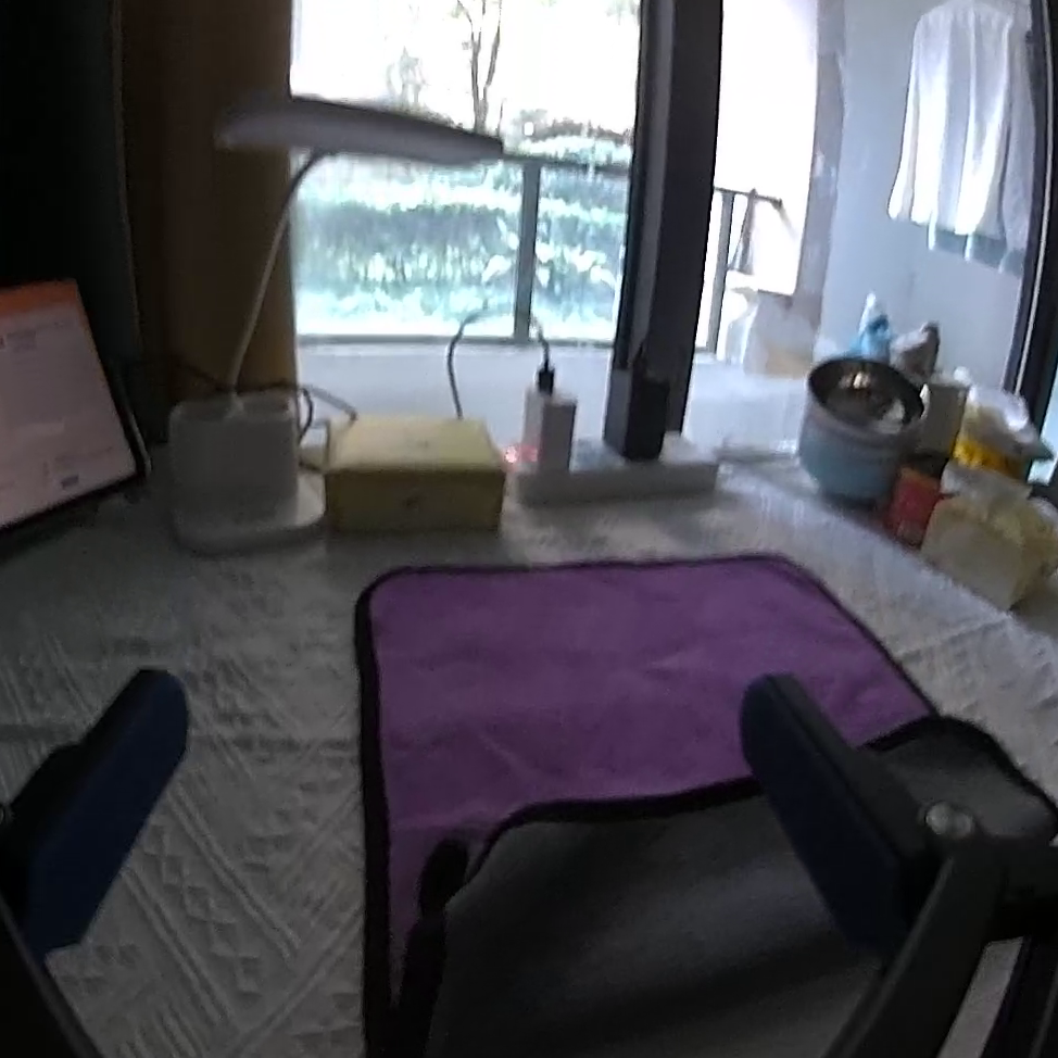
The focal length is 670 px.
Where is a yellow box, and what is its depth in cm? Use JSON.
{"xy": [413, 475], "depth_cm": 42.8}
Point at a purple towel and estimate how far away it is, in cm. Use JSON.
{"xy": [605, 658], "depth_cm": 32.6}
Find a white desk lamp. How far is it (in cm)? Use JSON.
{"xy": [244, 475], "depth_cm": 43.5}
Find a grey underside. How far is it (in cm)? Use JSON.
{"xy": [637, 919], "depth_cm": 18.0}
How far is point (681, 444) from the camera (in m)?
0.571
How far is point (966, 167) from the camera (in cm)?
128.8
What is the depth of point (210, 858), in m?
0.204
